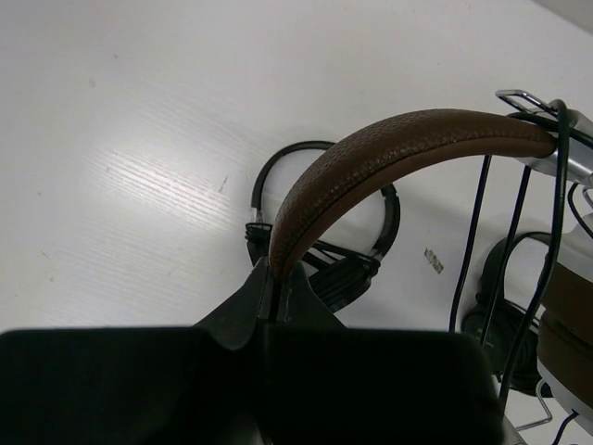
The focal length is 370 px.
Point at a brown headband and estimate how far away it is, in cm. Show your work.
Pixel: (402, 144)
Endpoints: (274, 226), (507, 117)
Apparent span = √((507 − 274)² + (226 − 117)²) = 257 px
True span ≈ 7.8 cm
Depth = focal length × true span ÷ apparent span = 370 × 7.8 ÷ 257 = 11.2 cm
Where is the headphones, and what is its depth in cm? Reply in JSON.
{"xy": [345, 273], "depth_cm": 31.9}
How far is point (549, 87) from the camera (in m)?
0.405
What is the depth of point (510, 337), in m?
0.346
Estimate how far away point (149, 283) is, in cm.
35.6
